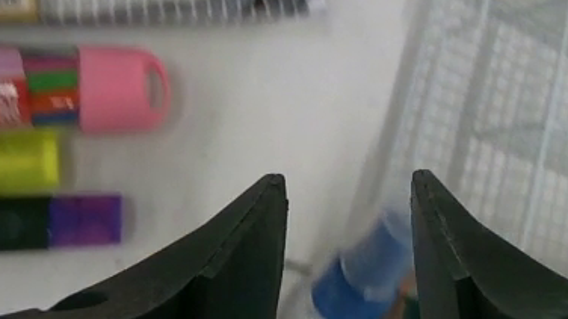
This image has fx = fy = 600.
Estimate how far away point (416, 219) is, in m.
0.132
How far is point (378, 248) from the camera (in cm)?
16.5
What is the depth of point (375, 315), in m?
0.177
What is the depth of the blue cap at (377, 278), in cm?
17.0
